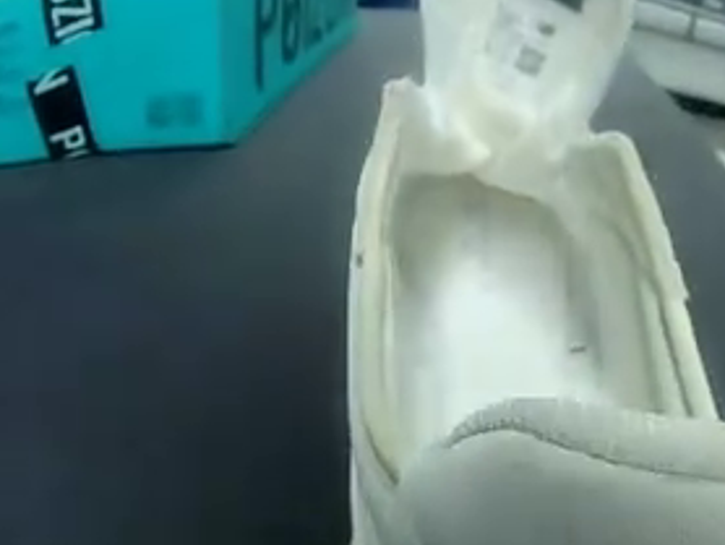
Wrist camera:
Operator: Estimate how far from the lens pixel (277, 116) is.
Robot: Roughly 44.6 centimetres.
Operator: Can you tell how far pixel (491, 71) is from the camera?
Robot: Roughly 16.8 centimetres.
Operator: Now find how far pixel (238, 136) is from pixel (721, 19).
Robot: Roughly 263.8 centimetres.
Operator: Need to know the nearer one: pixel (721, 19) or pixel (238, 136).
Robot: Pixel (238, 136).
Operator: What is the direct line distance between pixel (277, 116) and pixel (491, 71)?
Robot: Roughly 30.6 centimetres.
Operator: Which is the more distant of pixel (567, 290) and pixel (230, 176)?
Robot: Pixel (230, 176).
Operator: From where this photo was taken, how far away is pixel (306, 108)?
Robot: Roughly 45.8 centimetres.
